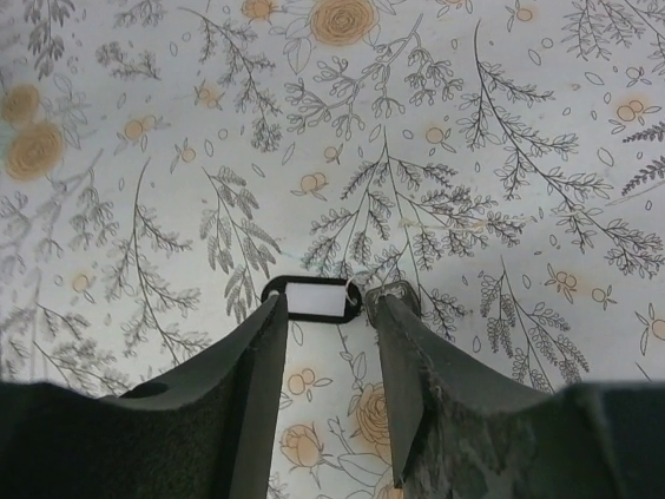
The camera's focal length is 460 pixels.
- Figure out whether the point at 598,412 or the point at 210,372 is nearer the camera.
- the point at 598,412
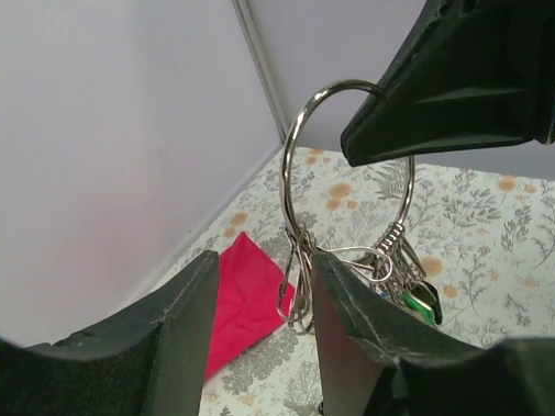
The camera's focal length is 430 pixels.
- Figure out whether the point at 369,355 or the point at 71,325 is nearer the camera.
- the point at 369,355
